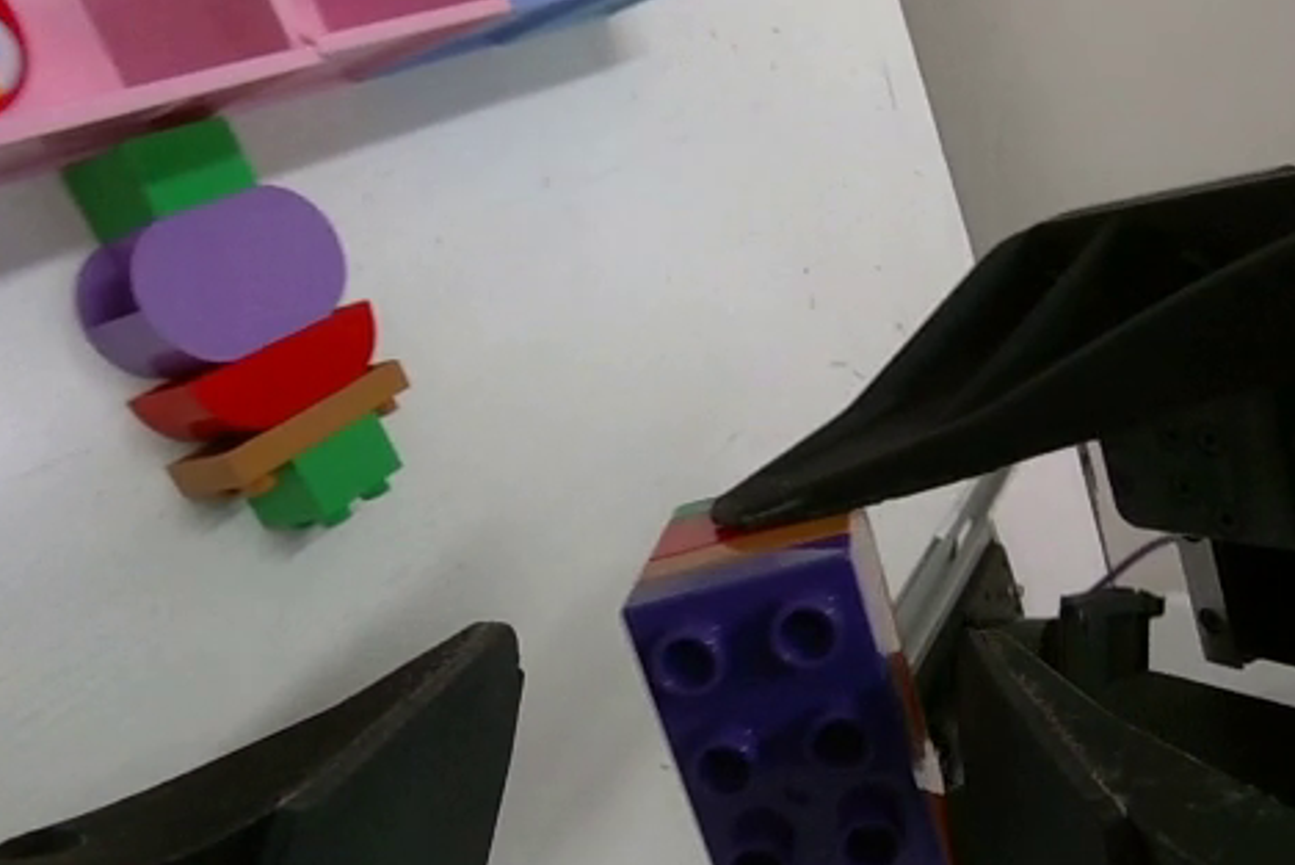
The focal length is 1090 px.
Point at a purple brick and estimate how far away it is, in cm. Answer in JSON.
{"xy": [766, 664], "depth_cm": 14.4}
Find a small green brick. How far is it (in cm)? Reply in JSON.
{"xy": [169, 172], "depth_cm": 27.2}
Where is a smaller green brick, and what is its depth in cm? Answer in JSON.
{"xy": [346, 471], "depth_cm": 30.9}
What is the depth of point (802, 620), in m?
0.142
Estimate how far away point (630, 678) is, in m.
0.449
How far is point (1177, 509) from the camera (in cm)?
19.5
